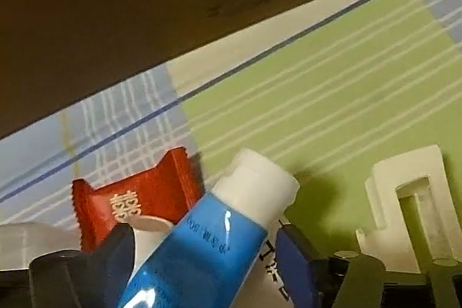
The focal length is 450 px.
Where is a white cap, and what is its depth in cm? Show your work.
Location: (254, 186)
Edges: (228, 168), (285, 208)
Apparent size = √((285 - 228)² + (208 - 168)²) = 70 px
True size ≈ 2.6 cm
Depth = focal length × true size / apparent size = 450 × 2.6 / 70 = 16.7 cm
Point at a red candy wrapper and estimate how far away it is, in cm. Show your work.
Location: (166, 192)
Edges: (76, 217), (195, 179)
Apparent size = √((195 - 76)² + (217 - 179)²) = 125 px
True size ≈ 6.3 cm
Depth = focal length × true size / apparent size = 450 × 6.3 / 125 = 22.7 cm
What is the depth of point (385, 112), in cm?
20.9
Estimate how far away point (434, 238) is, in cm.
17.1
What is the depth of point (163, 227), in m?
0.198
